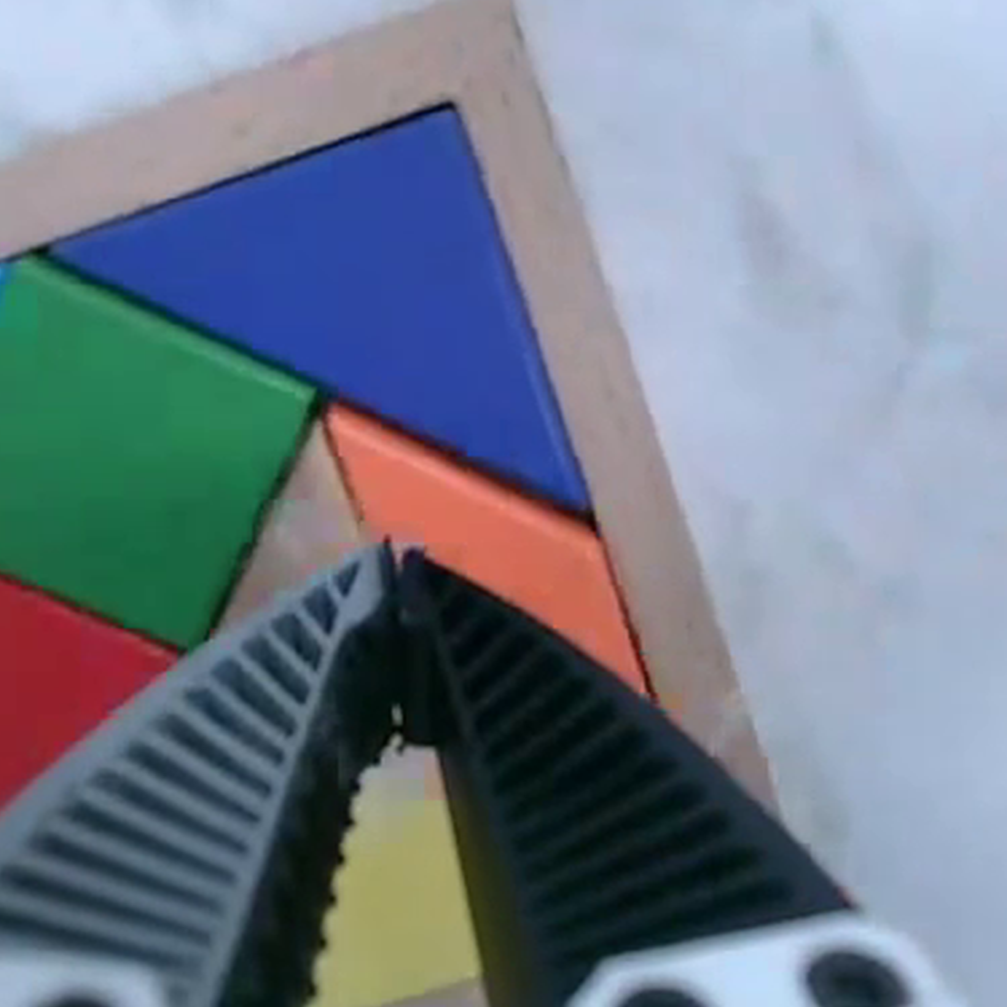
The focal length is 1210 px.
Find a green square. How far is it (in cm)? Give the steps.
Location: (119, 449)
Endpoints: (53, 591), (169, 323)
Span in the image = sqrt((169 - 53)^2 + (591 - 323)^2) = 292 px
Actual span: about 3.5 cm
Distance from the camera = focal length * actual span / span in the image = 1210 * 3.5 / 292 = 14.5 cm
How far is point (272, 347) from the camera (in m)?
0.137
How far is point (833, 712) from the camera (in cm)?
15.1
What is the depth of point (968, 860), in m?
0.156
